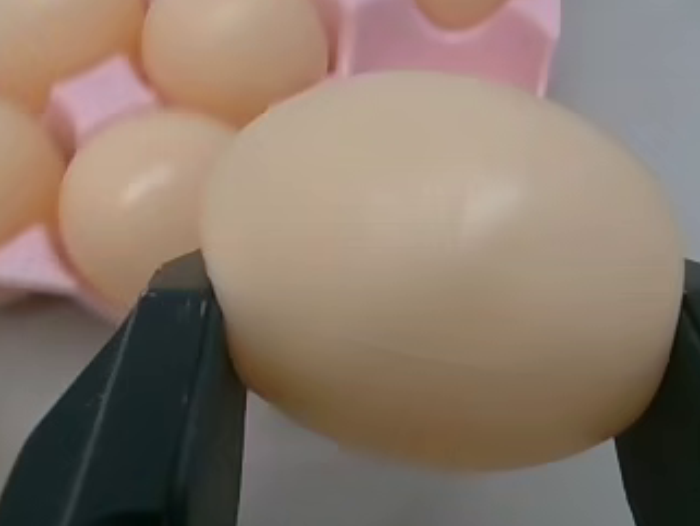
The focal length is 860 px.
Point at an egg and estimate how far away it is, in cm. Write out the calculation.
Pixel: (448, 263)
Opposite edges: (201, 222), (676, 317)
Size in the image = √((676 − 201)² + (317 − 222)²) = 484 px
Real size ≈ 4.5 cm
Depth = focal length × real size / size in the image = 860 × 4.5 / 484 = 8.0 cm
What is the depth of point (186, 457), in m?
0.064
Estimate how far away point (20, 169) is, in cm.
14.7
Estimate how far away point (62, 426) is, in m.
0.069
